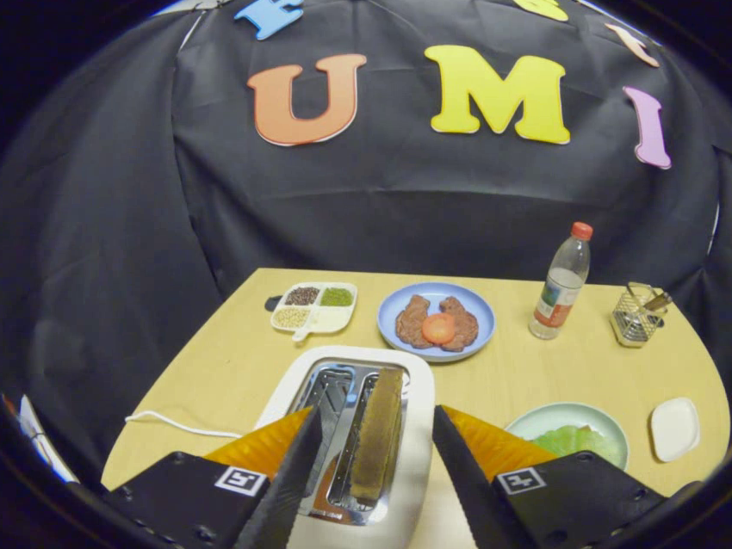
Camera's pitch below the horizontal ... 32°
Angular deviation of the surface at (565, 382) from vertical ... 90°
